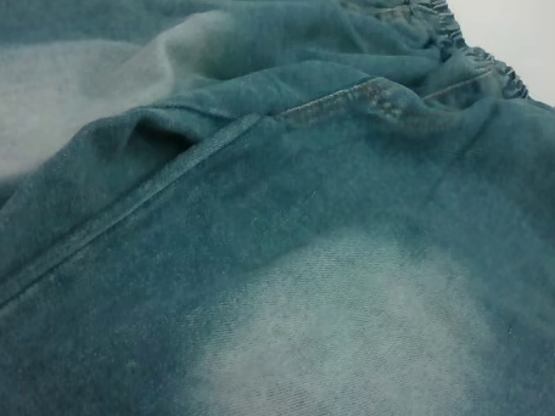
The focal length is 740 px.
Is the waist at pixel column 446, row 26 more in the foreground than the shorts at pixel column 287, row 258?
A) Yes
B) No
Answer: B
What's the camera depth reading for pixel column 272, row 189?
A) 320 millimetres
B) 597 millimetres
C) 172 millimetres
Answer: A
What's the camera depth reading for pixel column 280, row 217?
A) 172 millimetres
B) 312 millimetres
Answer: B
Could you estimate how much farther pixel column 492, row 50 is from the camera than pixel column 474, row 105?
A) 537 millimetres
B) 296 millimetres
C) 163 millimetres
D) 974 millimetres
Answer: C
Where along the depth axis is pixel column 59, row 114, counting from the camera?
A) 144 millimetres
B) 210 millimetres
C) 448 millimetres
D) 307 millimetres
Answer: D
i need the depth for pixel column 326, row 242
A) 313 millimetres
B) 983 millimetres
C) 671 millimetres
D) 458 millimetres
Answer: A
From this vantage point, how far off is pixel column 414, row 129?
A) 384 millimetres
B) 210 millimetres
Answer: A
